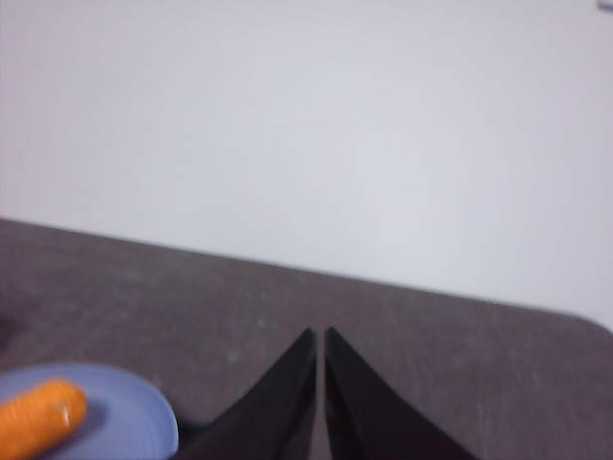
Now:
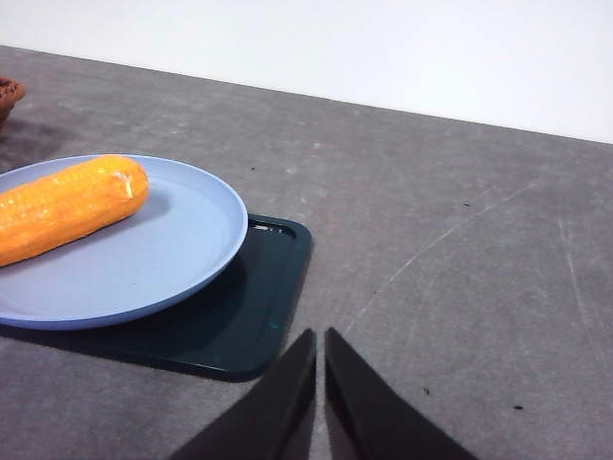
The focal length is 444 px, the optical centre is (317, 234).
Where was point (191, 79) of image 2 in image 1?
[149, 247]
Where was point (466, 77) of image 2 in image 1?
[398, 249]
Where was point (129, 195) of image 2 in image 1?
[67, 425]
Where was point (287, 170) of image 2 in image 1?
[229, 356]
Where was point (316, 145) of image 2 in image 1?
[260, 323]
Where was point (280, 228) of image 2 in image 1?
hidden
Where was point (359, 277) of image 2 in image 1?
out of view
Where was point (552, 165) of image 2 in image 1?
[476, 336]
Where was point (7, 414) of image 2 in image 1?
out of view
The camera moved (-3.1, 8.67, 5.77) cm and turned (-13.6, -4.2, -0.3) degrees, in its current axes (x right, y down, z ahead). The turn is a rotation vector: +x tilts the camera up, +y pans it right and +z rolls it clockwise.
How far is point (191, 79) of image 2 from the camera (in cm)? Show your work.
Same point in image 1: (149, 247)
Lens distortion: small
Without the rotation = (149, 247) rotated by (13.6, 4.2, 0.3) degrees = (182, 140)
Disparity in y = 140 − 79 = 61 px
Pixels from centre = 140 − 234 = -94 px
Depth = (focal length × move down − pixels from centre × move ahead) ÷ disparity = (444 × 8.67 − (-94) × 5.77) ÷ 61 = (3849.48 − (-542.38)) ÷ 61 = 4391.86 ÷ 61 = 72.0 cm
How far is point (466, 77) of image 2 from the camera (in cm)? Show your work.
Same point in image 1: (398, 249)
Lens distortion: small
Without the rotation = (398, 249) rotated by (13.6, 4.2, 0.3) degrees = (435, 142)
Disparity in y = 142 − 77 = 65 px
Pixels from centre = 142 − 234 = -92 px
Depth = (focal length × move down − pixels from centre × move ahead) ÷ disparity = (444 × 8.67 − (-92) × 5.77) ÷ 65 = (3849.48 − (-530.84)) ÷ 65 = 4380.32 ÷ 65 = 67.4 cm
